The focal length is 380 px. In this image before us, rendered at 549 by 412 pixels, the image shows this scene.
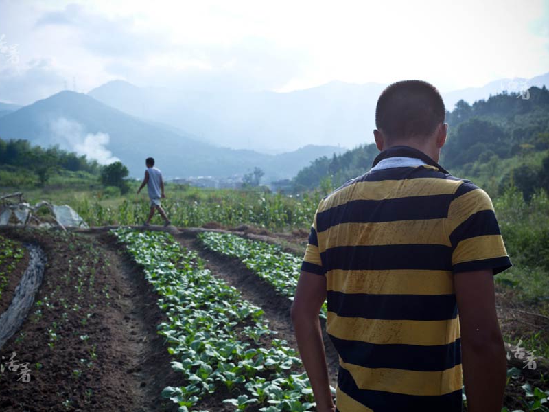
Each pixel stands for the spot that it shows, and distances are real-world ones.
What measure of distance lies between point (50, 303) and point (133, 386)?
2656 millimetres

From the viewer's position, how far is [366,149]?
138ft

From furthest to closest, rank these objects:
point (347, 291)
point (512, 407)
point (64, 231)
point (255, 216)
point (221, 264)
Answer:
1. point (255, 216)
2. point (64, 231)
3. point (221, 264)
4. point (512, 407)
5. point (347, 291)

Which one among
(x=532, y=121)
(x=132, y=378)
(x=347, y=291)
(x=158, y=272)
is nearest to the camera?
(x=347, y=291)

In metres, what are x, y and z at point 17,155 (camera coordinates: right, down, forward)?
(-28.75, -5.63, 42.29)

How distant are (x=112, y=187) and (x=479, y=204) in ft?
113

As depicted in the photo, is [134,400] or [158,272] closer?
[134,400]

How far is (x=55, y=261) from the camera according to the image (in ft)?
27.0

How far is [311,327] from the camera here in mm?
1591

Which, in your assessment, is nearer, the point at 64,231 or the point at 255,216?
the point at 64,231

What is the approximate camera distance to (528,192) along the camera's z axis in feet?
59.9

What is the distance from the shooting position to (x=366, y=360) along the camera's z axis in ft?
4.38

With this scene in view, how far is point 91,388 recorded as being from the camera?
3760 mm

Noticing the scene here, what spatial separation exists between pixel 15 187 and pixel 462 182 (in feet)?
119

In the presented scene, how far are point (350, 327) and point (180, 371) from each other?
307 cm

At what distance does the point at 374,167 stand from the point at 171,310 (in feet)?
15.0

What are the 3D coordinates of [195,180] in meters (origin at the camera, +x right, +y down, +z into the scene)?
(-14.96, -4.75, 72.63)

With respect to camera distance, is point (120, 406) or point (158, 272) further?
point (158, 272)

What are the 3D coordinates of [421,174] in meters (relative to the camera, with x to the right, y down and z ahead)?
(0.50, -0.11, 1.32)

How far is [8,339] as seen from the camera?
4.72 metres

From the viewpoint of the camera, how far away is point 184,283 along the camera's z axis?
6612 mm

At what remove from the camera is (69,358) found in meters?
4.26

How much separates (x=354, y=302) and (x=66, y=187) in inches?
1533
